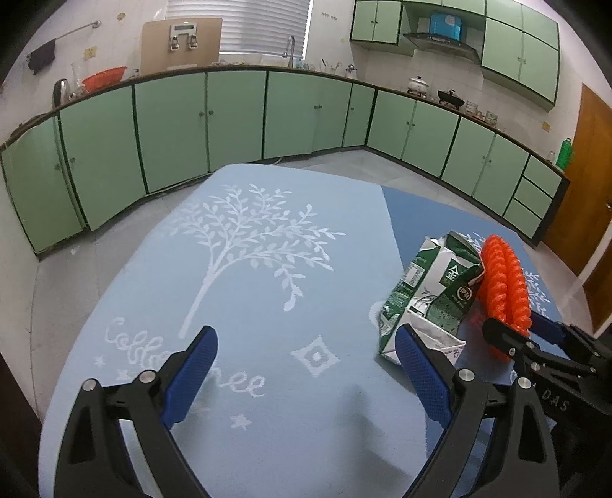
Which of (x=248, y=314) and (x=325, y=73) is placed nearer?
(x=248, y=314)

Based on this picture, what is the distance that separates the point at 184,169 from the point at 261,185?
124.5cm

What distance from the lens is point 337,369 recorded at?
5.56 inches

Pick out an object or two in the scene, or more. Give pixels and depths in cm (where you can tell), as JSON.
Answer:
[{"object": "cloth", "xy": [249, 268], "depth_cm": 19.6}, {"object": "net", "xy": [501, 276]}, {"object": "wooden door", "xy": [581, 184]}]

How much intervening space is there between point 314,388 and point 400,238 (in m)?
0.195

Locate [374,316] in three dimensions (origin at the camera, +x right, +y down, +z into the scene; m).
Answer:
(0.054, 0.044, 0.175)

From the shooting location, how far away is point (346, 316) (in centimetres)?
17.3

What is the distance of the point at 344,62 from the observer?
1.933 m

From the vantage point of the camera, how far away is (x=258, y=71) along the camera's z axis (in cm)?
111.2

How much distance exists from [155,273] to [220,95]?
4.586 ft

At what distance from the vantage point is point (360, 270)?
21.1 centimetres

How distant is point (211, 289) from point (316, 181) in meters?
0.231

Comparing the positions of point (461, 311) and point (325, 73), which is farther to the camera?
point (325, 73)

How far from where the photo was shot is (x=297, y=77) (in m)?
1.310

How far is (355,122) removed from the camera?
2012mm

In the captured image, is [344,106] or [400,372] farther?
[344,106]

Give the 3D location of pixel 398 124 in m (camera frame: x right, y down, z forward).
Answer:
(0.927, -1.360, 1.934)

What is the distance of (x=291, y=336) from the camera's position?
15.6cm
